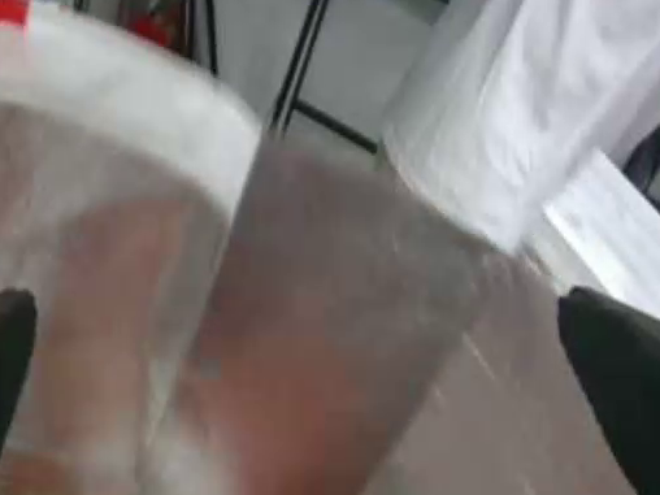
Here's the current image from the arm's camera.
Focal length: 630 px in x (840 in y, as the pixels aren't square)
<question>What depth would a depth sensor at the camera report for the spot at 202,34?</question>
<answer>about 91.7 inches</answer>
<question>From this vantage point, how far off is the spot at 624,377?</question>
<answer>about 4.4 inches</answer>
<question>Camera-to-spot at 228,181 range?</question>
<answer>about 9.4 inches</answer>
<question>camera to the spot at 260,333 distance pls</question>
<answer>about 10.5 inches</answer>
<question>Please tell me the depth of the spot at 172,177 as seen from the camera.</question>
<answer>about 9.3 inches</answer>
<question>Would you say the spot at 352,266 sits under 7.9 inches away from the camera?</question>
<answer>no</answer>
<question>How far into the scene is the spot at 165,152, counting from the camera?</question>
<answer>about 9.2 inches</answer>
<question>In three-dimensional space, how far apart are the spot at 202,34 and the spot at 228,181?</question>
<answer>about 87.0 inches</answer>
